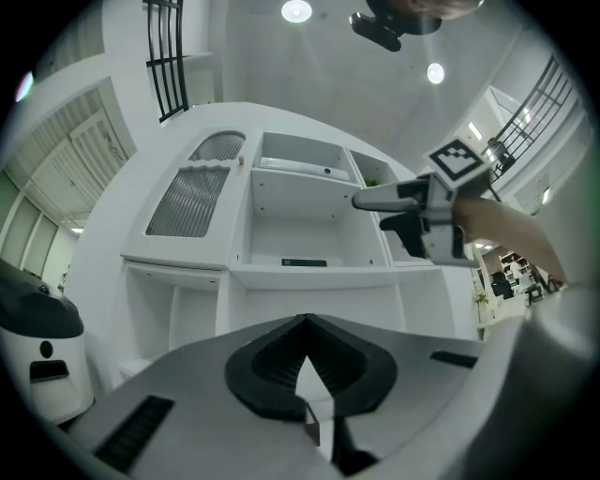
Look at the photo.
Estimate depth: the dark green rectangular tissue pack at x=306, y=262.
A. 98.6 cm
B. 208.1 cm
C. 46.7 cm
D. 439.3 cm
C.
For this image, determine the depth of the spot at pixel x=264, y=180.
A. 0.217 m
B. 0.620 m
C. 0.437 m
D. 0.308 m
C.
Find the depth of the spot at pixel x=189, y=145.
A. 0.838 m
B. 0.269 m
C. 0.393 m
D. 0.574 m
C.
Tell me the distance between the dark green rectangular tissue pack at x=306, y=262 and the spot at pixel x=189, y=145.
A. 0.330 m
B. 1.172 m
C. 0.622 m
C.
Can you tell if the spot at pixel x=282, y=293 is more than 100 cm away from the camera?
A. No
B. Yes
A.
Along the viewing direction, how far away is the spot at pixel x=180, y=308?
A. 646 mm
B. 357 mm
B.
